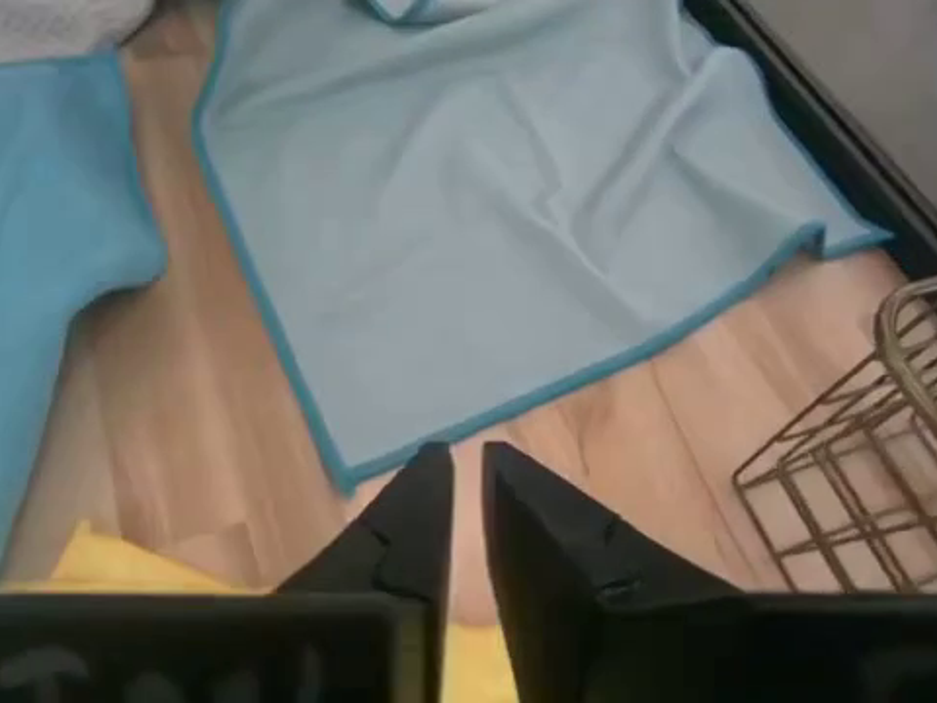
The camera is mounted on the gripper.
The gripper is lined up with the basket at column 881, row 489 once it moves 7.7 in to the right and 3.7 in down.
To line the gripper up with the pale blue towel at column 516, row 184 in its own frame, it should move 1.8 in to the right and 0.9 in up.
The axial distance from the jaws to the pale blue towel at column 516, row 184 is 9.7 in.
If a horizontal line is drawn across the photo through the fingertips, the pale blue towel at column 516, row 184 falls above it.
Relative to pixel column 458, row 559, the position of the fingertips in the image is higher.
